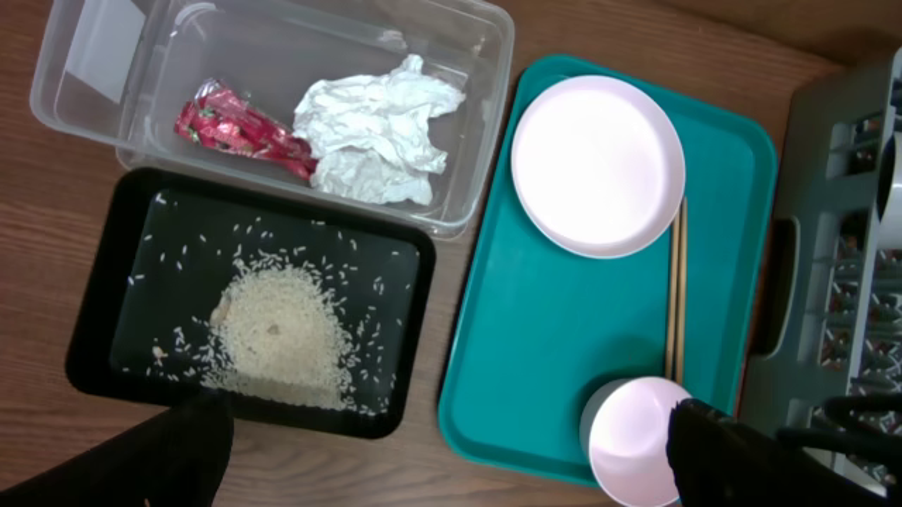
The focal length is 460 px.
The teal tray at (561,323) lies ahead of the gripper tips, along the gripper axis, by 31.6 cm.
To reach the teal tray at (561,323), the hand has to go right.
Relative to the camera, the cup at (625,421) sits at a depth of 45.6 cm.
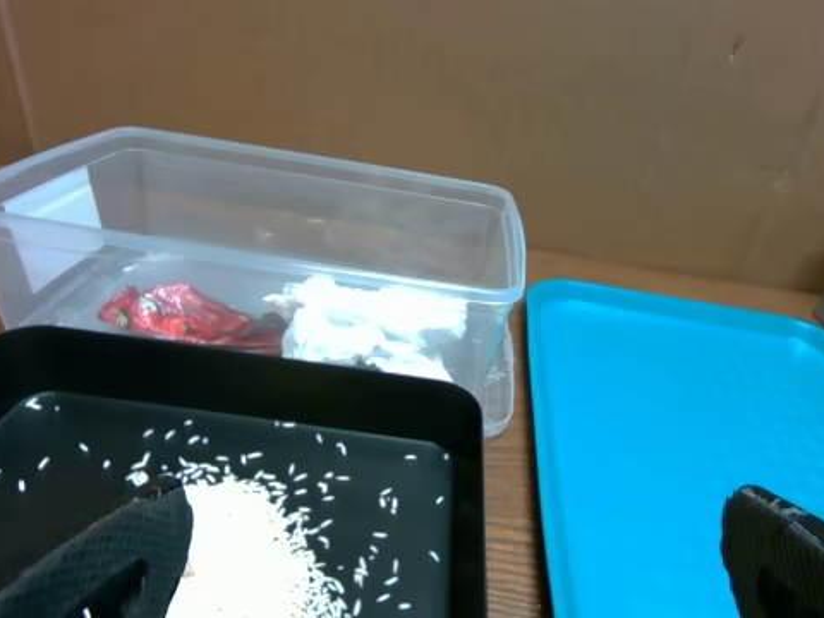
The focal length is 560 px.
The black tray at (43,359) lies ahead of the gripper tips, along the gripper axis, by 19.8 cm.
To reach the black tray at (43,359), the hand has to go left.
